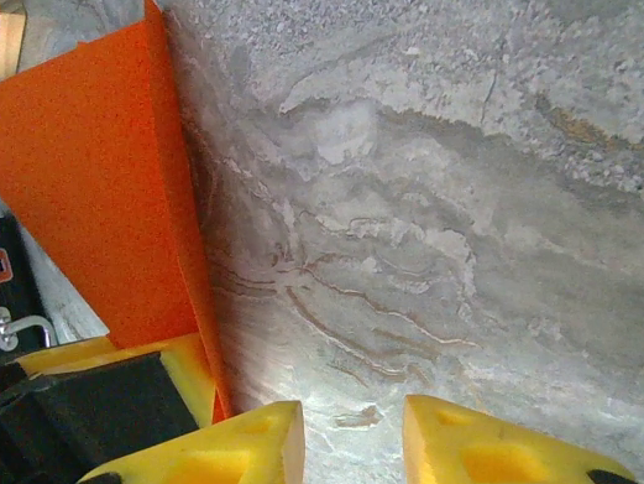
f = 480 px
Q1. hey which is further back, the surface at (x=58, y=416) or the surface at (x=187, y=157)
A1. The surface at (x=187, y=157).

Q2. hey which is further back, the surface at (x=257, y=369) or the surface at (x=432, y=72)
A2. The surface at (x=257, y=369).

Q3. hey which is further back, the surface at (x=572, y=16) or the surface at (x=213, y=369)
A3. The surface at (x=213, y=369).

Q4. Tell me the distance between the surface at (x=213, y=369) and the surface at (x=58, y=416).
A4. 6.1 cm.

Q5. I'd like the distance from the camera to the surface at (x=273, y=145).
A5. 15.8 cm.

